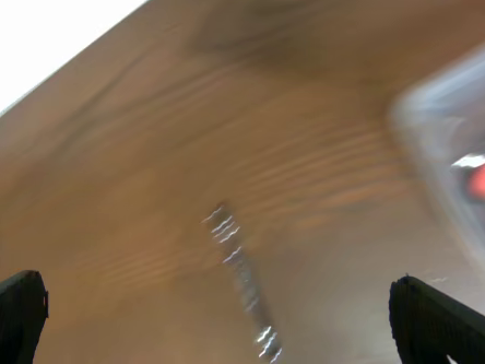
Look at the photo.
The container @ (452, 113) sits 32.7 cm from the camera.
For the fingers to line up with the container, the hand should shift 21.8 cm to the right.
